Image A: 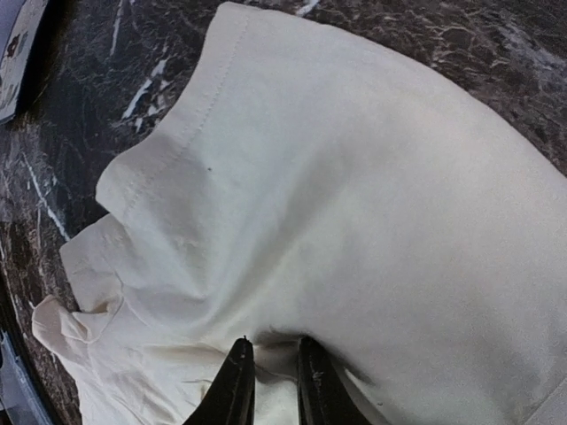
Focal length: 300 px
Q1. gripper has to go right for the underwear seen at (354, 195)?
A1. yes

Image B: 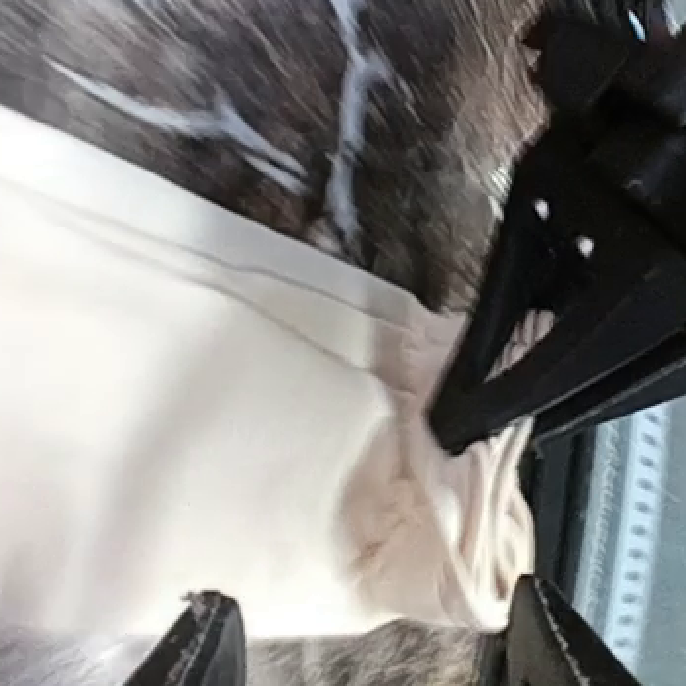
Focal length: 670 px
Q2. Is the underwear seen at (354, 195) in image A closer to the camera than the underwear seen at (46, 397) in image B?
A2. yes

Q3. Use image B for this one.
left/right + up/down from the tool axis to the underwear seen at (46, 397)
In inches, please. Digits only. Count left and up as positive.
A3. 3, 0

